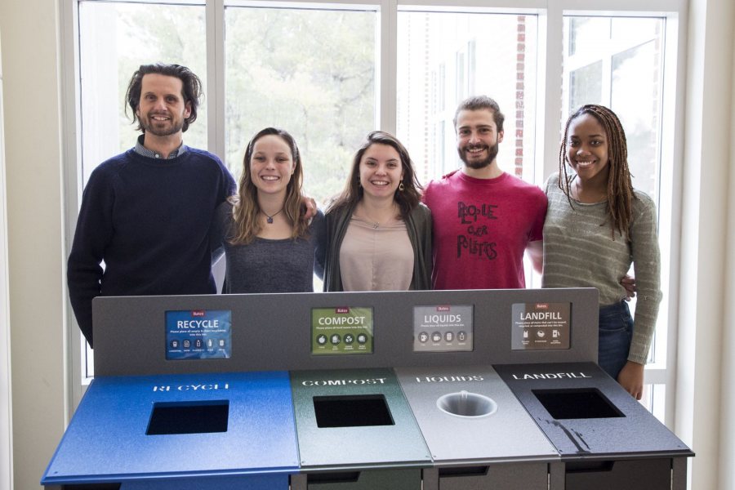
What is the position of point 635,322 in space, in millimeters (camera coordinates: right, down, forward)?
(926, 269, 2223)

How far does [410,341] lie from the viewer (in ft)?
5.02

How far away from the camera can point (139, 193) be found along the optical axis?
2.25 meters

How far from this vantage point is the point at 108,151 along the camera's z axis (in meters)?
2.80

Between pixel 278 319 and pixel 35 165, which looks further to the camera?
pixel 35 165

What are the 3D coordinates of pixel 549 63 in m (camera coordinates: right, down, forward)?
(0.82, -0.82, 2.92)

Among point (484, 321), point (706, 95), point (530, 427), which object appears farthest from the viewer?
point (706, 95)

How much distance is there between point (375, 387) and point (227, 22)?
197 cm

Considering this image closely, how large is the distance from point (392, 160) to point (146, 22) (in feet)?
4.23

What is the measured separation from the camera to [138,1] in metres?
2.74

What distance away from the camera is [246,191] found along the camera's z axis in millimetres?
2295

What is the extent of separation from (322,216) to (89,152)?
3.71ft

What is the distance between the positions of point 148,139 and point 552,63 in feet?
5.88

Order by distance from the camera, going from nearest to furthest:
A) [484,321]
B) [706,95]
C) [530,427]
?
[530,427]
[484,321]
[706,95]

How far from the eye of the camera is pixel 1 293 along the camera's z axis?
2.09 metres

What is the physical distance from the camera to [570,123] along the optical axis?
2338mm

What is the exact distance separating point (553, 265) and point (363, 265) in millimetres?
677

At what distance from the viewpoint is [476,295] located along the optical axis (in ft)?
5.05

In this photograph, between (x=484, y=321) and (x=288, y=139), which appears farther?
(x=288, y=139)

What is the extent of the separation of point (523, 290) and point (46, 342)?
78.6 inches

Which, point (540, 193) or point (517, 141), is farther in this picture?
point (517, 141)

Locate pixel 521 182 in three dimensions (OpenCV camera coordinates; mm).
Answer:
(597, -242, 2496)

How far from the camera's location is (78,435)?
1.19m
